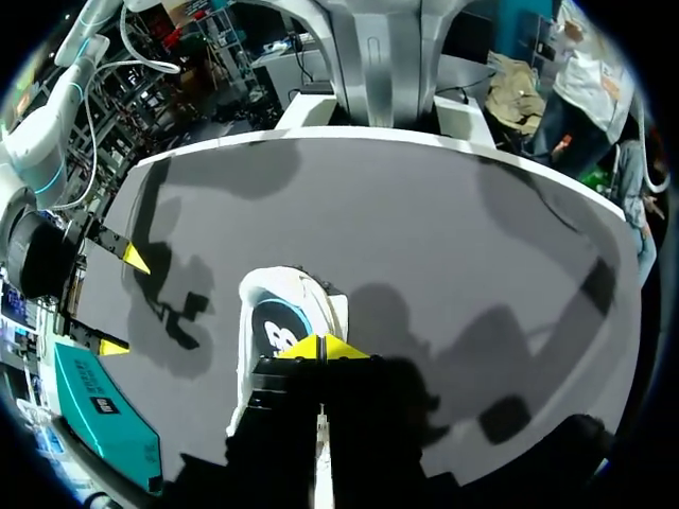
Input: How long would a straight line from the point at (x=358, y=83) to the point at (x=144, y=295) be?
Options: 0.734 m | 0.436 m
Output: 0.734 m
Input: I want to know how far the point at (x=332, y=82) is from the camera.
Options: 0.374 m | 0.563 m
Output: 0.563 m
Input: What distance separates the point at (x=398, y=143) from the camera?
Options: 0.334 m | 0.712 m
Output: 0.334 m
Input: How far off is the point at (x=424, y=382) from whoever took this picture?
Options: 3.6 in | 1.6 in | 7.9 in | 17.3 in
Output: 7.9 in
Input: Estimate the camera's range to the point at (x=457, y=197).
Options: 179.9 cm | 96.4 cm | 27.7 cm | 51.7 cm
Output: 27.7 cm
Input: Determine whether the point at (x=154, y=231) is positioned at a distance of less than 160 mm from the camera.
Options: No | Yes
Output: No
